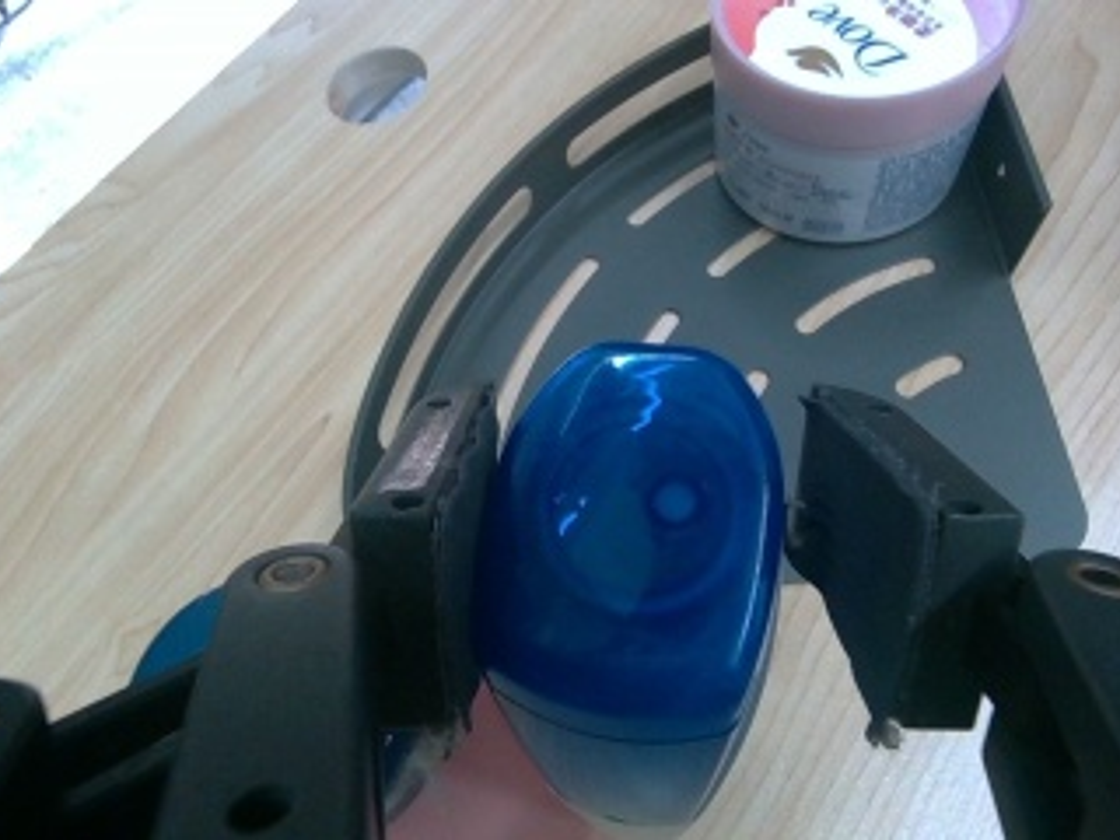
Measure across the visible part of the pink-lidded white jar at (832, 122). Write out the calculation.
Physical size ~ 8.4 cm
Opposite edges: (715, 122), (978, 122)
Size in the image = 978 - 715 = 263 px
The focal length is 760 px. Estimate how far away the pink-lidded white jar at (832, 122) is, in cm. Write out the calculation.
Distance from the camera = focal length * physical size / size in the image = 760 * 8.4 / 263 = 24.3 cm
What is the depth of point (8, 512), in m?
0.291
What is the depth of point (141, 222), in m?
0.348
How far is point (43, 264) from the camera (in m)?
0.346
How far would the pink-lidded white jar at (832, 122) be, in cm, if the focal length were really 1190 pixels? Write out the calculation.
Distance from the camera = focal length * physical size / size in the image = 1190 * 8.4 / 263 = 38.0 cm
